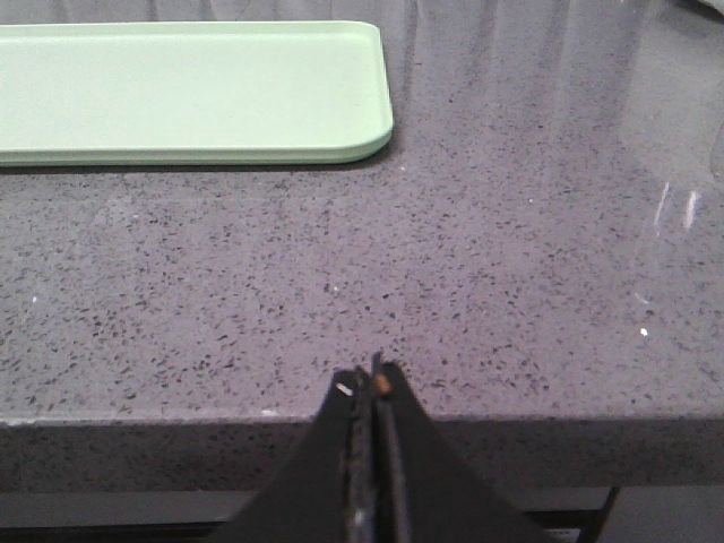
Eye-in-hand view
From where the fingers are now, what move reaches the tray at pixel (127,93)? Give all three directions. (in millimeters) 164 millimeters to the left, then 42 millimeters up, then 301 millimeters forward
